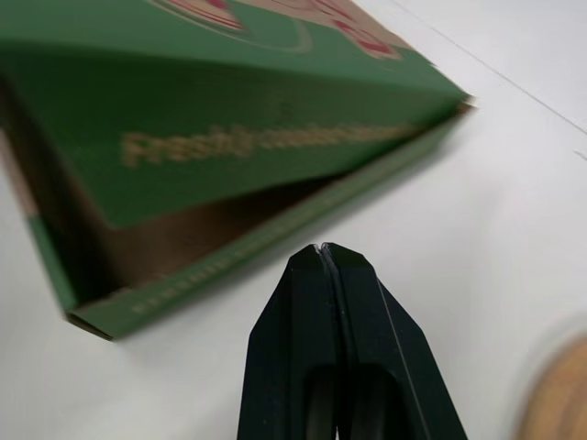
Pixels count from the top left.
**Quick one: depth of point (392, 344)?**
~6.2cm.

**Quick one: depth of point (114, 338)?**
~14.8cm.

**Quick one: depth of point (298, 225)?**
~17.2cm.

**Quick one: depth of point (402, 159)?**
~19.2cm.

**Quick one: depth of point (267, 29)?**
~10.9cm.

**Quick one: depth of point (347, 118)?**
~12.6cm.

